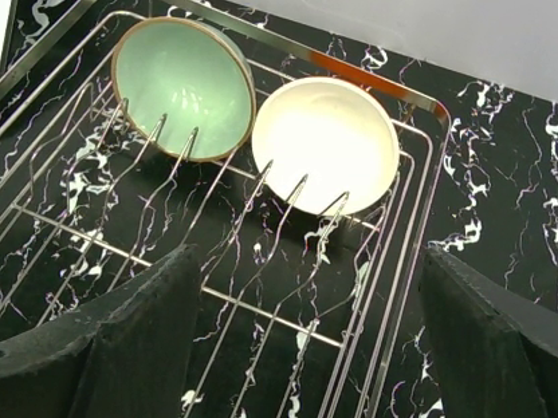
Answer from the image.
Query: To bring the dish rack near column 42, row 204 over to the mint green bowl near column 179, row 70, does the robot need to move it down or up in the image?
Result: up
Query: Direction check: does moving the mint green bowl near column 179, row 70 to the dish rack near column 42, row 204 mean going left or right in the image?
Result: left
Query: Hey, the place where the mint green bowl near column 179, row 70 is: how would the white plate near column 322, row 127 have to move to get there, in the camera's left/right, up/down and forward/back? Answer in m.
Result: 0.116 metres left, 0.047 metres up and 0.004 metres forward
